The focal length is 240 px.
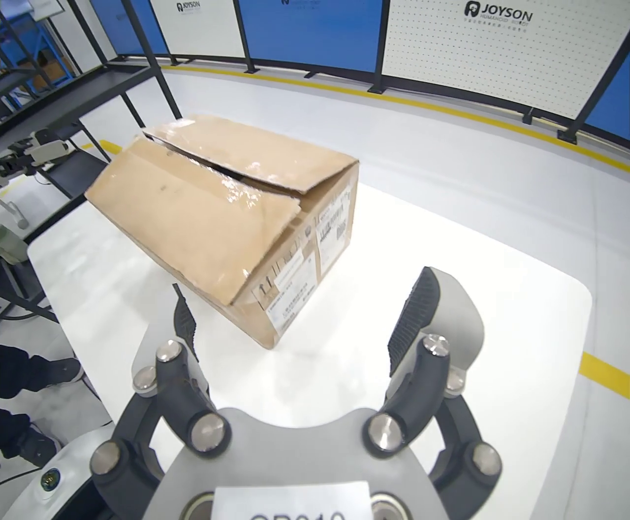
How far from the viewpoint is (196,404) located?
0.208 feet

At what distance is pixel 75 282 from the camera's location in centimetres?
42.7

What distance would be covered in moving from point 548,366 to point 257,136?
0.491 metres

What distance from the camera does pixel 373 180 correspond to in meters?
1.393

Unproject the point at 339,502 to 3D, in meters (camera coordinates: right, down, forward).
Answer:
(0.006, 0.049, 0.045)

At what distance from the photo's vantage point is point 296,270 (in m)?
0.287

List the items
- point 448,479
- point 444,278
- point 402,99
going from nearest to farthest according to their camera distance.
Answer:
1. point 448,479
2. point 444,278
3. point 402,99

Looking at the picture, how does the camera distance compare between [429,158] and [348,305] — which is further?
[429,158]

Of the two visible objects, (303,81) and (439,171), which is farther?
(303,81)

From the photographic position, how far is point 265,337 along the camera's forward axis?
302 millimetres

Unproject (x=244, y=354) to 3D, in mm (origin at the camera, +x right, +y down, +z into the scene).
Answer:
(-91, 137, 335)

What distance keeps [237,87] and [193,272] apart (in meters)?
2.922

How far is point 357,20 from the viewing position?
69.24 inches

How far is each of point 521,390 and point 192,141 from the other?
1.742 feet

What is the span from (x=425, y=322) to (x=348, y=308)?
0.281 m

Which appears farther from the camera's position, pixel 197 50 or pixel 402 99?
pixel 197 50

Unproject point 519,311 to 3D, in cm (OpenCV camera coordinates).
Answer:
(30.4, 7.8, 33.0)

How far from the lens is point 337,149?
1.613 metres

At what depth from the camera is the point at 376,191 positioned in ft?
1.597

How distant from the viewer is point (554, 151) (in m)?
1.340

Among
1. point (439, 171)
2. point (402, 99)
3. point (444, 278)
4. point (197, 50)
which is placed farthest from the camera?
point (197, 50)

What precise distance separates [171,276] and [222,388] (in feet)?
0.714

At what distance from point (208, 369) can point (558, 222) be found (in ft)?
5.217
